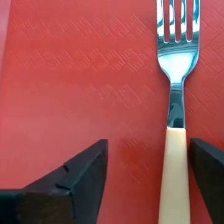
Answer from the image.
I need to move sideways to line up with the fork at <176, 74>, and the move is 1.4 cm to the right.
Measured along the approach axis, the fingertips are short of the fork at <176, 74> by 1.9 cm.
